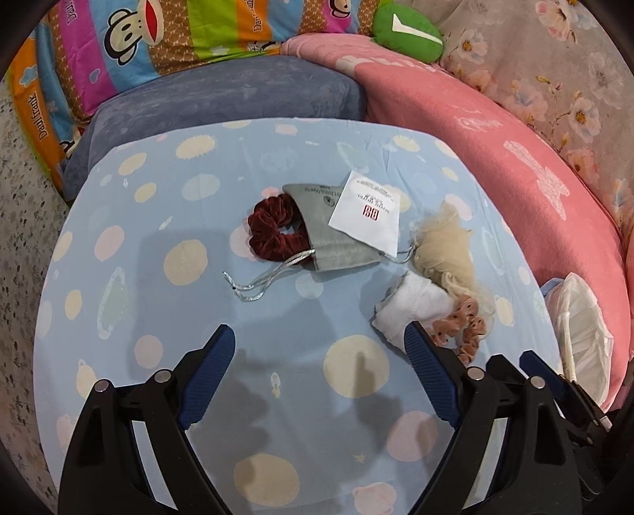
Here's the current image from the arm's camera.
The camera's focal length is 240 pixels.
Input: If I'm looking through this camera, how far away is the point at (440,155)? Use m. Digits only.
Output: 0.369
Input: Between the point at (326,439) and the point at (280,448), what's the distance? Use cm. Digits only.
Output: 3.5
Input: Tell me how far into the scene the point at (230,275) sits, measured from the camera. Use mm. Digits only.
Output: 204
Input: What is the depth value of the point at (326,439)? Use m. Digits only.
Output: 0.145
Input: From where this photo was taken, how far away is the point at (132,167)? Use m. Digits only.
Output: 0.267
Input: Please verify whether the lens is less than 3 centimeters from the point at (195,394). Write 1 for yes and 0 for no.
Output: 0
